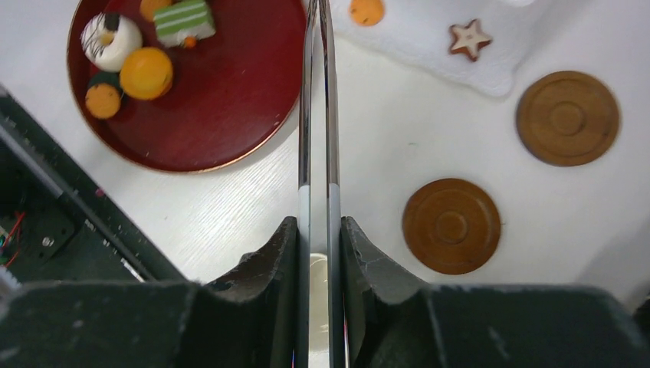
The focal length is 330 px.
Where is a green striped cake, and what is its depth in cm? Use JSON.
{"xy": [183, 21], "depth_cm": 38.8}
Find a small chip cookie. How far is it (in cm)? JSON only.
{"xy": [102, 95], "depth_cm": 39.9}
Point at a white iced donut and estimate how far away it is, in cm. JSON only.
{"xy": [111, 36], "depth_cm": 39.0}
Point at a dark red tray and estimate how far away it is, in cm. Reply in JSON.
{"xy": [188, 132], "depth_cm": 40.9}
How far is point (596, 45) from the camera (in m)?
0.382
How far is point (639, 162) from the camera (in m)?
0.372
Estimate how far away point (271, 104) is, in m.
0.403
